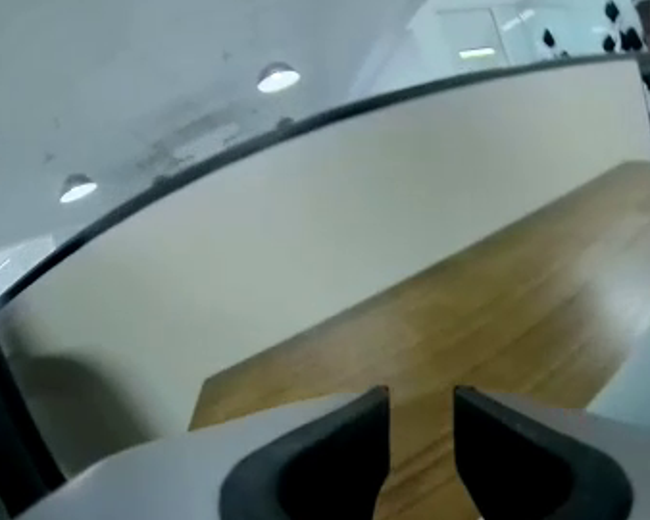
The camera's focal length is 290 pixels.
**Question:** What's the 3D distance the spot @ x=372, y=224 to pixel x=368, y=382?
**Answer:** 22.5 centimetres

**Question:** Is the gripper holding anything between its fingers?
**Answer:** No, the gripper is open and isn't holding anything.

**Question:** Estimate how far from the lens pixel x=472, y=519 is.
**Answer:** 12.1 centimetres

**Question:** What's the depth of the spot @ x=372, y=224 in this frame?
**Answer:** 41.6 centimetres

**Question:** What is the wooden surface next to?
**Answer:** The wooden surface is next to a cream-coloured panel with a dark top edge.

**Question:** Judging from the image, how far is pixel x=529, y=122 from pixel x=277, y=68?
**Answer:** 358.2 centimetres

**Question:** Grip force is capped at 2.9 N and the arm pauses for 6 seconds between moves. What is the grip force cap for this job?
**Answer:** 2.9 N

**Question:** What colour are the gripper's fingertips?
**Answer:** Black

